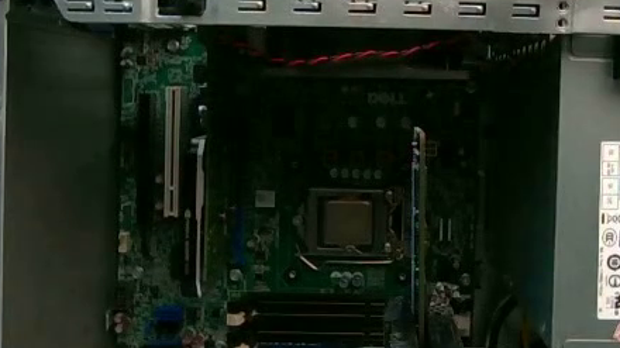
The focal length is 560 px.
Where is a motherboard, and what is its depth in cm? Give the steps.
Location: (295, 217)
Endpoints: (119, 208), (475, 218)
Span in pixels = √((475 − 119)² + (218 − 208)²) = 356 px
Physical span ≈ 24.2 cm
Depth = focal length × physical span ÷ span in pixels = 560 × 24.2 ÷ 356 = 38.1 cm
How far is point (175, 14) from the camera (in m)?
0.223
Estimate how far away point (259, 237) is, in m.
0.379
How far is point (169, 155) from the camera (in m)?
0.366
